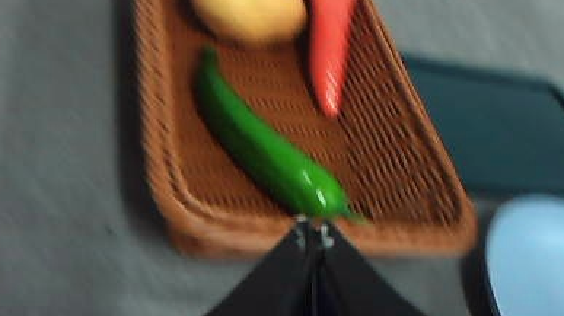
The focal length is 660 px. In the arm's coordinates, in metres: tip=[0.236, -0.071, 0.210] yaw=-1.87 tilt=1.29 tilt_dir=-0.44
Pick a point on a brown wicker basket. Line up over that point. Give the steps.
Brown wicker basket: pixel (168, 178)
Spot straight below the gripper: below the picture
Gap right in the picture ~ -0.015 m
Gap up in the picture ~ 0.131 m
Picture right, in the arm's axes = (cos(yaw), sin(yaw)) = (cos(-1.87), sin(-1.87)) = (-0.295, -0.956)
Picture up, in the arm's axes = (-sin(yaw), cos(yaw)) = (0.956, -0.295)
Move = gap right * picture right + gap up * picture up = -0.015 * (-0.295, -0.956) + 0.131 * (0.956, -0.295) = (0.130, -0.024) m
Target = tip + move = (0.236, -0.071) + (0.130, -0.024) = (0.366, -0.095) m
Length of the move = sqrt(0.130**2 + (-0.024)**2) = 0.132 m
Lined up before moving (within 0.02 m)? 0.132 >= 0.02, so no
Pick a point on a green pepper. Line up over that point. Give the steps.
Green pepper: pixel (263, 149)
Spot straight below the gripper: below the picture
Gap right in the picture ~ 0.037 m
Gap up in the picture ~ 0.197 m
Picture right, in the arm's axes = (cos(yaw), sin(yaw)) = (cos(-1.87), sin(-1.87)) = (-0.295, -0.956)
Picture up, in the arm's axes = (-sin(yaw), cos(yaw)) = (0.956, -0.295)
Move = gap right * picture right + gap up * picture up = 0.037 * (-0.295, -0.956) + 0.197 * (0.956, -0.295) = (0.177, -0.093) m
Target = tip + move = (0.236, -0.071) + (0.177, -0.093) = (0.413, -0.164) m
Length of the move = sqrt(0.177**2 + (-0.093)**2) = 0.200 m
Lined up before moving (within 0.02 m)? 0.200 >= 0.02, so no
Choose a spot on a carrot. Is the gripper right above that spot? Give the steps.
Carrot: pixel (331, 24)
Spot straight below the gripper: below the picture
Gap right in the picture ~ 0.075 m
Gap up in the picture ~ 0.332 m
Picture right, in the arm's axes = (cos(yaw), sin(yaw)) = (cos(-1.87), sin(-1.87)) = (-0.295, -0.956)
Picture up, in the arm's axes = (-sin(yaw), cos(yaw)) = (0.956, -0.295)
Move = gap right * picture right + gap up * picture up = 0.075 * (-0.295, -0.956) + 0.332 * (0.956, -0.295) = (0.295, -0.170) m
Target = tip + move = (0.236, -0.071) + (0.295, -0.170) = (0.531, -0.241) m
Length of the move = sqrt(0.295**2 + (-0.170)**2) = 0.340 m
Lined up (within 0.02 m)? 0.340 >= 0.02, so no
